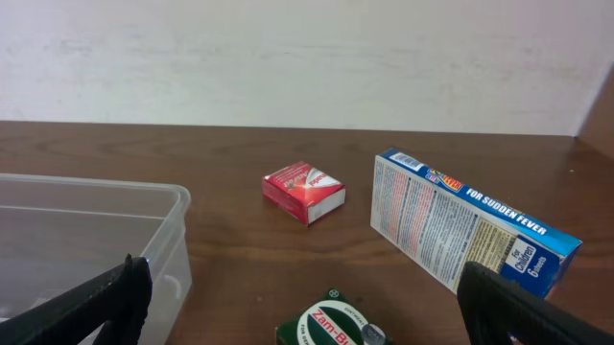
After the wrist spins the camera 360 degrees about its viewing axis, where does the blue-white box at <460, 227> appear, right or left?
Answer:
right
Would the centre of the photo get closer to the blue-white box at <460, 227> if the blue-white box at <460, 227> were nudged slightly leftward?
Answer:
yes
